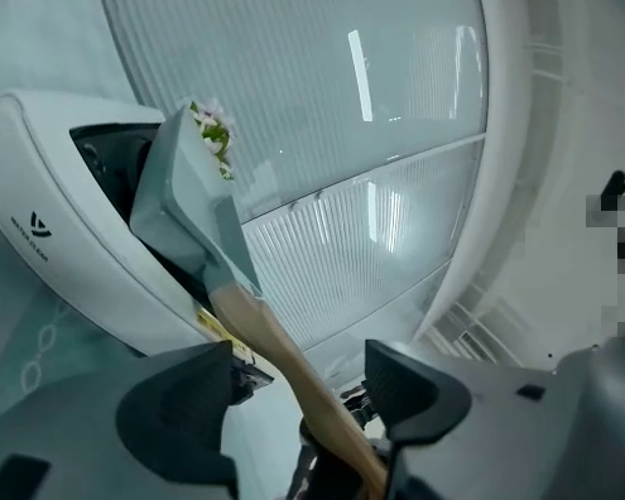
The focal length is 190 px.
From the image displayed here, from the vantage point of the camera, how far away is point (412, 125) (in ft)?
2.081

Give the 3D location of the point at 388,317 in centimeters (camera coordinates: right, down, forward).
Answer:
(68.8, 61.2, 161.8)

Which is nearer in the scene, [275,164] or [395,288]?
[275,164]

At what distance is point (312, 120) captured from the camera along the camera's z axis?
1.617 ft

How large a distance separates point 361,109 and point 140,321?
0.719 meters

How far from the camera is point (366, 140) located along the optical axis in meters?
0.600

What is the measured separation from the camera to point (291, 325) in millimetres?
1019

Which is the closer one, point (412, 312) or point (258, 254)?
point (258, 254)

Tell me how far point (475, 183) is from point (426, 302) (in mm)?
1369

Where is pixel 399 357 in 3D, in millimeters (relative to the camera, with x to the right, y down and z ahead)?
(33, 40, 63)

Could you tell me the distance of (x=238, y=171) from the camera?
49.0 cm

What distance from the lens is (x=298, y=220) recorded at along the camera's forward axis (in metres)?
0.657

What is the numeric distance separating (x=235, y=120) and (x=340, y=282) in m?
0.829

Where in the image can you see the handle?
(285,363)

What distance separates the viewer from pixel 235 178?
1.632 feet

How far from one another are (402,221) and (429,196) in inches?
9.02

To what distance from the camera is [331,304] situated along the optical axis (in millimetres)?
1064

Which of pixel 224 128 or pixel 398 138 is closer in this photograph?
pixel 224 128
